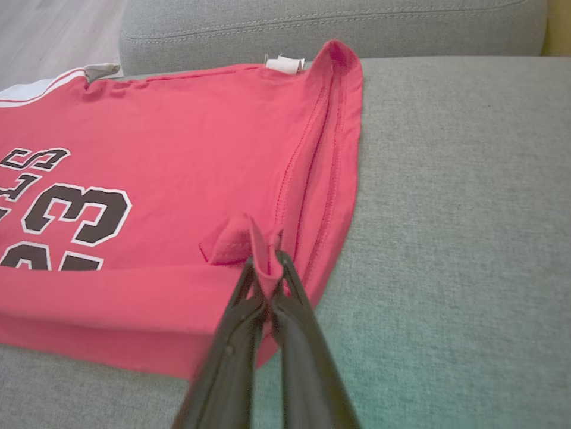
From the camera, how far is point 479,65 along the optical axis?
0.243 m

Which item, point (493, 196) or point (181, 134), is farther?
point (181, 134)

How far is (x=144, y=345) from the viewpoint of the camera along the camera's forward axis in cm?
14.1

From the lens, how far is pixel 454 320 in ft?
0.451

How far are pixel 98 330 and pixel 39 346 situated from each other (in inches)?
1.66

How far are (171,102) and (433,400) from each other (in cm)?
26.7

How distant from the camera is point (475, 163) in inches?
7.13

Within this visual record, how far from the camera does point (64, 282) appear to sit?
0.499ft

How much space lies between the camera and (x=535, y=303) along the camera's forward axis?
13.8 centimetres

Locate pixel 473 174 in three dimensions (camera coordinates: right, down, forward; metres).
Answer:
(0.108, -0.023, 0.177)

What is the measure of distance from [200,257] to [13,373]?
12.6 centimetres

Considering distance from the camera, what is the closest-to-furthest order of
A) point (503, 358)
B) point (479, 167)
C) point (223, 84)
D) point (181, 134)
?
point (503, 358) < point (479, 167) < point (181, 134) < point (223, 84)

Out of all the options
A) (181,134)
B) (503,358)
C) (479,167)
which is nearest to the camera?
(503,358)

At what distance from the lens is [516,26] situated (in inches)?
13.43

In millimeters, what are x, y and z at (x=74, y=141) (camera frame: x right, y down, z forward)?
(-174, -60, 232)

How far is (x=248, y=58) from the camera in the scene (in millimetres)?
377

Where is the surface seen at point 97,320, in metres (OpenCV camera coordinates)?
(-0.094, 0.053, 0.136)

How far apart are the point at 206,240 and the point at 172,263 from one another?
2.3cm

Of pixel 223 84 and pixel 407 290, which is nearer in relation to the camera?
pixel 407 290

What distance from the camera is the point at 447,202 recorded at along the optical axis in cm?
16.8

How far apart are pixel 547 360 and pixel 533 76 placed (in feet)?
0.673

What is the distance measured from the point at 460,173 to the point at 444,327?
0.091m

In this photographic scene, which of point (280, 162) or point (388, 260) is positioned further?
point (280, 162)
